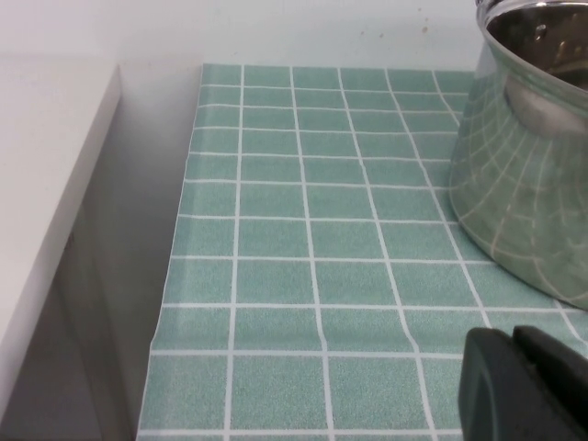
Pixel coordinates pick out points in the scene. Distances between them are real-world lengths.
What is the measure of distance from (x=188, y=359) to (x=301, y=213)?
14.1cm

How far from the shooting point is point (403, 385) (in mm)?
282

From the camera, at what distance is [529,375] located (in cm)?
9.0

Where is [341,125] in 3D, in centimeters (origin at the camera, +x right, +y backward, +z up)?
(4.4, -48.6, 9.0)

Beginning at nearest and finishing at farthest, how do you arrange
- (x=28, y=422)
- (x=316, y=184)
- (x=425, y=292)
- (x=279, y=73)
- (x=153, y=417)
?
1. (x=153, y=417)
2. (x=425, y=292)
3. (x=316, y=184)
4. (x=279, y=73)
5. (x=28, y=422)

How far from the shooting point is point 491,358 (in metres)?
0.10

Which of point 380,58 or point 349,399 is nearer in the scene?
point 349,399

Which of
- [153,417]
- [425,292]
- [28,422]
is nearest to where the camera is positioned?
[153,417]

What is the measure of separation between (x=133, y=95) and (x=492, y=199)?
395mm

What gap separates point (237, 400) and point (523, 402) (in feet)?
0.67

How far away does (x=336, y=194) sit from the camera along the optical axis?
1.335 feet

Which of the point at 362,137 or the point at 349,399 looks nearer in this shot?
the point at 349,399

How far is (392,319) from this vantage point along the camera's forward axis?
0.32m

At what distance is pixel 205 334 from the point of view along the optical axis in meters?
0.30

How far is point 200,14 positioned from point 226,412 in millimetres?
401

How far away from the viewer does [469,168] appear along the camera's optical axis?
1.204 ft

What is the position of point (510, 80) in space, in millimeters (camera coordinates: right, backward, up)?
(120, -304, 81)

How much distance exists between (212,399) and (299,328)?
0.207ft

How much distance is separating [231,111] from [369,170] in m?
0.14

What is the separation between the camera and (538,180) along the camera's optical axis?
30.2cm

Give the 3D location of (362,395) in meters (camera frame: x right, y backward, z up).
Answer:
(0.036, -0.276, -0.083)

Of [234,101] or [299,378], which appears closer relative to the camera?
[299,378]

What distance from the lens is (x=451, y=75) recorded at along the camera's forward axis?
57.6 cm
